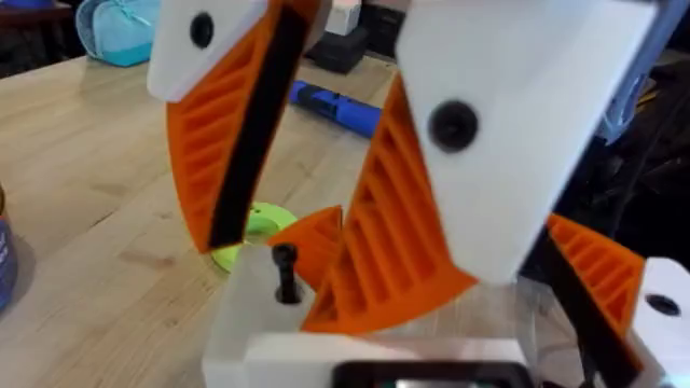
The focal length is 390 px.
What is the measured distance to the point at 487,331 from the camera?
352 millimetres

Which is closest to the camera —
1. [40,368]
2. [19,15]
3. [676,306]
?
[676,306]

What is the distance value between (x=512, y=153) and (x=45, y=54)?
204.9 centimetres

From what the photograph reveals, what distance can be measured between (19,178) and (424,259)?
46.3cm

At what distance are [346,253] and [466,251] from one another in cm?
4.2

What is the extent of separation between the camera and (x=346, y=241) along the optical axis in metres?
0.120

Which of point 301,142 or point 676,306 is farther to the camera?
point 301,142

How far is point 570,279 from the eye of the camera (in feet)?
0.614

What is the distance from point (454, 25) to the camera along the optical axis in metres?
0.083

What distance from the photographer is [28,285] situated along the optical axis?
12.13 inches

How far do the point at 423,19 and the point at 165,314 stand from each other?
0.303m

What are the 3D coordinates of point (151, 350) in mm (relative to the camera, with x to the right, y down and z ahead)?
(-138, 111, 284)

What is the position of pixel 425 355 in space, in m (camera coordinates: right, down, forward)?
(0.022, 0.042, 0.104)

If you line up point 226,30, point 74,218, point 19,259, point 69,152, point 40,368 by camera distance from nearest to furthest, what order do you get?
point 226,30 → point 40,368 → point 19,259 → point 74,218 → point 69,152

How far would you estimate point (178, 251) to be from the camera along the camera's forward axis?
363 millimetres

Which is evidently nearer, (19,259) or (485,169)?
(485,169)

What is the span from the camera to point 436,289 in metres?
0.104

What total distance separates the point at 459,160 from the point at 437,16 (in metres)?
0.032

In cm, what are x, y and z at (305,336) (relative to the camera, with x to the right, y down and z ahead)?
(-1.2, 4.7, 13.2)

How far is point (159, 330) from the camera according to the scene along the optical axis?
0.298 meters

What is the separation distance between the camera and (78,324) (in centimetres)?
29.0

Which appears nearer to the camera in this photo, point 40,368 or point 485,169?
point 485,169
